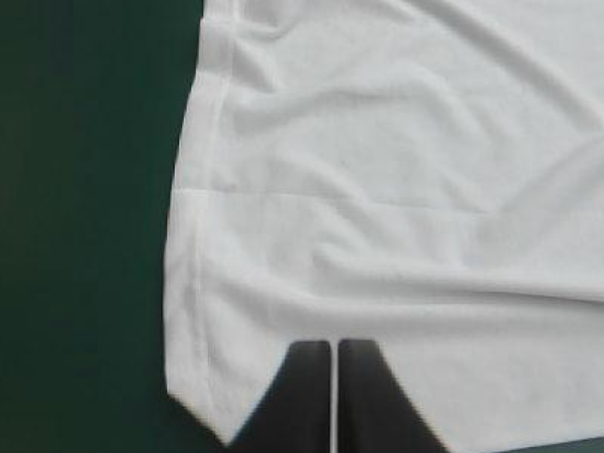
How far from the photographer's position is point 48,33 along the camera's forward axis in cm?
46.5

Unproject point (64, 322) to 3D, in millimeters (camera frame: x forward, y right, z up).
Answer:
(389, -121, -49)

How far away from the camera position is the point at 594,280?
40.0cm

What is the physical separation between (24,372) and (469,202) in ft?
0.817

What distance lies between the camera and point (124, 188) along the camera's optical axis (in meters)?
0.421

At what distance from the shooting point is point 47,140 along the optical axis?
1.422ft

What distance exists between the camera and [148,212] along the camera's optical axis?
1.363 ft

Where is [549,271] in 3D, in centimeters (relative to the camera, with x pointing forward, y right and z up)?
(40.1, 13.4, -2.5)

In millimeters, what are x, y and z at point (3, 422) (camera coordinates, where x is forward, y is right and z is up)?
(369, -142, -93)

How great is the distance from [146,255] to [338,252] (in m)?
0.103

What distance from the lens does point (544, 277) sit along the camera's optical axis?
0.399 m

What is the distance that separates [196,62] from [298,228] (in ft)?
0.424

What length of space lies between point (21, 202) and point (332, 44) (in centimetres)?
20.5

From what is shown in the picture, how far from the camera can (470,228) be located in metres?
0.411

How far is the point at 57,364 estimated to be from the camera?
38.0cm

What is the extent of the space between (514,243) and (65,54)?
0.289m

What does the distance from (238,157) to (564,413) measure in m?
0.221

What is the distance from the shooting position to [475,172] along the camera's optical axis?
42.4cm
